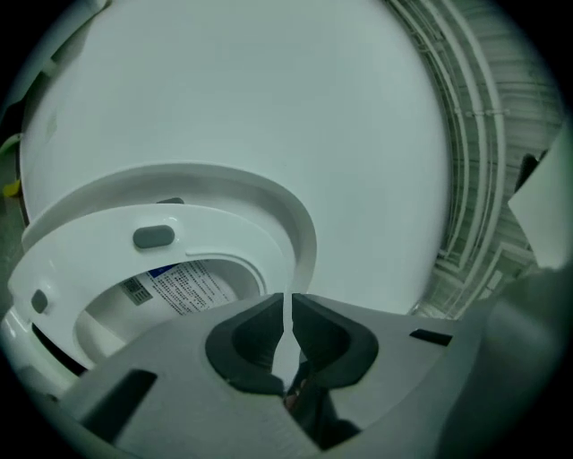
What's the depth of the spot at pixel column 346, row 299 in this frame? I need it in cm. -> 44.1
Tell me which of the spot at pixel column 389, row 141 and the spot at pixel column 372, row 304 is more distant from the lens. -> spot at pixel column 372, row 304
What depth does the camera see the spot at pixel column 375, row 116 at? I need it in cm. -> 28.0
Which is at a greater distance from the camera, the spot at pixel column 336, row 270 or the spot at pixel column 224, row 265? -> spot at pixel column 336, row 270
